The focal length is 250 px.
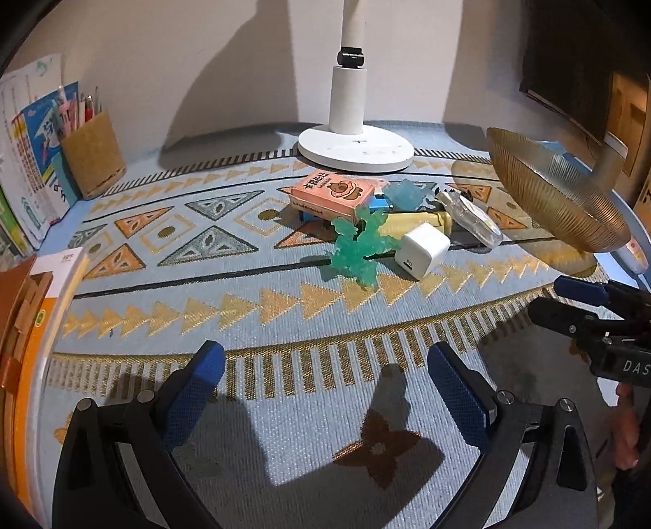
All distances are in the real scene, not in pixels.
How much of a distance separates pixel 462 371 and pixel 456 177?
11.46 inches

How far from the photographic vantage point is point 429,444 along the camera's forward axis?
9.8 cm

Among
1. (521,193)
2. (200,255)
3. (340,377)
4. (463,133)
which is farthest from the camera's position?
(463,133)

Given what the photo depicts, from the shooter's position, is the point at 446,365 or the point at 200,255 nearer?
the point at 446,365

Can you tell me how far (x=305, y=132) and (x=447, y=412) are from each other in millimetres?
355

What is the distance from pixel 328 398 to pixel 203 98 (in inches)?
16.81

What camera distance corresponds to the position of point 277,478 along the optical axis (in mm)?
86

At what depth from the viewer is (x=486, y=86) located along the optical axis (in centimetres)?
33.1

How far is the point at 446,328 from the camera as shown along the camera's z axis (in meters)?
0.146

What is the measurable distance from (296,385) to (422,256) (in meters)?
0.111

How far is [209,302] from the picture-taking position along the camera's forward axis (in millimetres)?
154

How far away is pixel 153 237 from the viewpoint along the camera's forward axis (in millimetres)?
197

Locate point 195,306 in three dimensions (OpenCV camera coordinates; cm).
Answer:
(-8.6, 2.7, 15.1)

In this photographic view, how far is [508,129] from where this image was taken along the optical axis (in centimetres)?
40.5

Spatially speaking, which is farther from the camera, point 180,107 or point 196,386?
point 180,107

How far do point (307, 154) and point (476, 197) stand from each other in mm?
213

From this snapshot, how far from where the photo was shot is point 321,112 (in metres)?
0.364

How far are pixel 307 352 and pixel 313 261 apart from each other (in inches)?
2.72

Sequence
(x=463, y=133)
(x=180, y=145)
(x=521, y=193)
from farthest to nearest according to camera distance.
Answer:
(x=463, y=133) > (x=180, y=145) > (x=521, y=193)

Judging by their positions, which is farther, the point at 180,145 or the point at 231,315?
the point at 180,145

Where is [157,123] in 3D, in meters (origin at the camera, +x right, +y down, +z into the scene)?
(-0.279, -0.239, 0.304)

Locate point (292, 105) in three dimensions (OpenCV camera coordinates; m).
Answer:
(-0.052, -0.257, 0.348)

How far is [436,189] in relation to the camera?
0.856 feet
